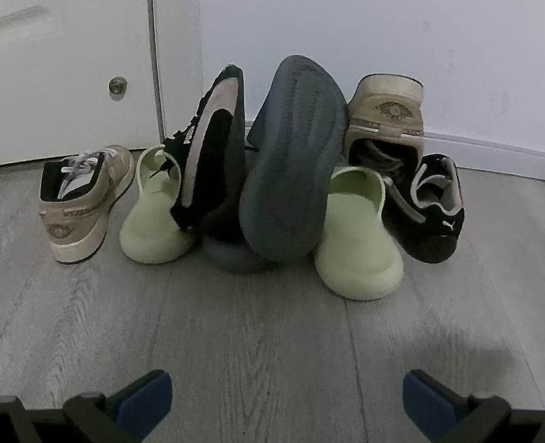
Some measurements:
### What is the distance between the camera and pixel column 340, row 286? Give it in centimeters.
It's roughly 40.6 centimeters from the lens.

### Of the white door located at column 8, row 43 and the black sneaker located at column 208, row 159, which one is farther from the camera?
The white door, by depth.

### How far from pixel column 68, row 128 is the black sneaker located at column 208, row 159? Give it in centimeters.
approx 36.1 centimeters

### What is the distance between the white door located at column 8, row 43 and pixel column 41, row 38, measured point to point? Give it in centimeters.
Close to 6.2 centimeters.

